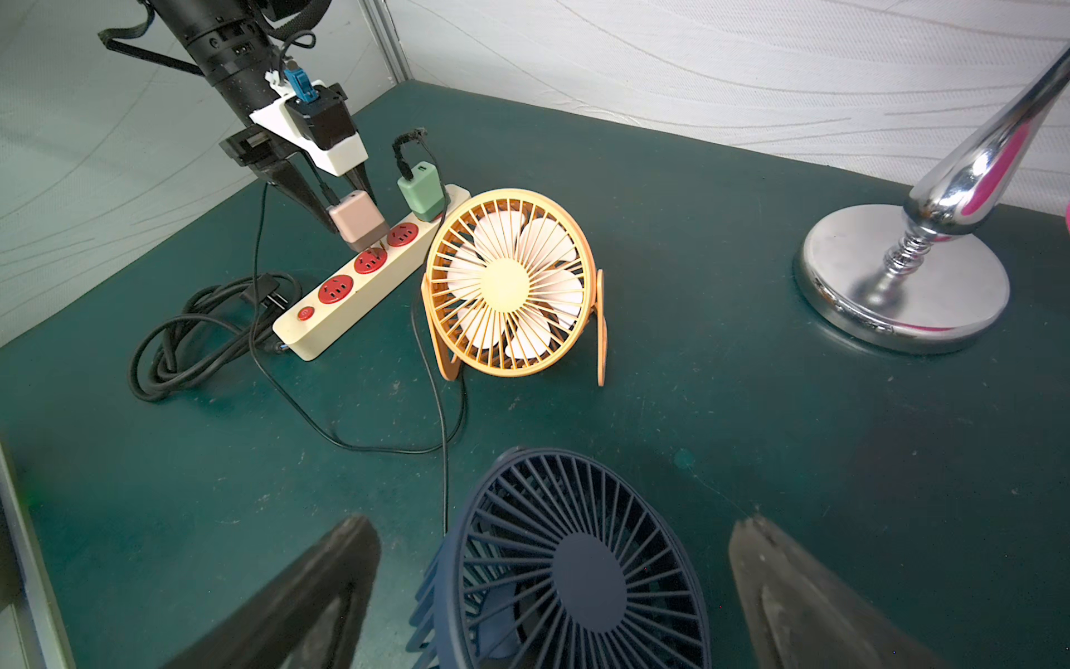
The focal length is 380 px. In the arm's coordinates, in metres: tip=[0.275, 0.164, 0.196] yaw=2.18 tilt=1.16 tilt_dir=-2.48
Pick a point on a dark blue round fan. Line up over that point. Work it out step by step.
Dark blue round fan: pixel (562, 581)
Where the gripper would land: (569, 590)
Error right in the picture ~ -0.003 m
Error up in the picture ~ 0.003 m
Picture right, in the arm's axes = (cos(yaw), sin(yaw)) = (cos(2.18), sin(2.18)) = (-0.572, 0.820)
Picture up, in the arm's axes = (-sin(yaw), cos(yaw)) = (-0.820, -0.572)
Move = error right * picture right + error up * picture up = -0.003 * (-0.572, 0.820) + 0.003 * (-0.820, -0.572) = (-0.001, -0.004) m
New position = tip + move = (0.275, 0.164) + (-0.001, -0.004) = (0.274, 0.160) m
Distance to move = sqrt((-0.001)**2 + (-0.004)**2) = 0.004 m
Lined up to begin with (within 0.02 m)? 0.004 < 0.02, so yes
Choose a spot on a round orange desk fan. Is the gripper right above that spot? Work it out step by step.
Round orange desk fan: pixel (510, 289)
Where the gripper would land: (569, 590)
Error right in the picture ~ -0.039 m
Error up in the picture ~ 0.187 m
Picture right, in the arm's axes = (cos(yaw), sin(yaw)) = (cos(2.18), sin(2.18)) = (-0.572, 0.820)
Picture up, in the arm's axes = (-sin(yaw), cos(yaw)) = (-0.820, -0.572)
Move = error right * picture right + error up * picture up = -0.039 * (-0.572, 0.820) + 0.187 * (-0.820, -0.572) = (-0.131, -0.139) m
New position = tip + move = (0.275, 0.164) + (-0.131, -0.139) = (0.144, 0.025) m
Distance to move = sqrt((-0.131)**2 + (-0.139)**2) = 0.191 m
Lined up (within 0.02 m)? 0.191 >= 0.02, so no
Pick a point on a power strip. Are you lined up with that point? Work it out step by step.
Power strip: pixel (343, 298)
Where the gripper would land: (569, 590)
Error right in the picture ~ -0.232 m
Error up in the picture ~ 0.248 m
Picture right, in the arm's axes = (cos(yaw), sin(yaw)) = (cos(2.18), sin(2.18)) = (-0.572, 0.820)
Picture up, in the arm's axes = (-sin(yaw), cos(yaw)) = (-0.820, -0.572)
Move = error right * picture right + error up * picture up = -0.232 * (-0.572, 0.820) + 0.248 * (-0.820, -0.572) = (-0.071, -0.332) m
New position = tip + move = (0.275, 0.164) + (-0.071, -0.332) = (0.204, -0.168) m
Distance to move = sqrt((-0.071)**2 + (-0.332)**2) = 0.340 m
Lined up (within 0.02 m)? 0.340 >= 0.02, so no
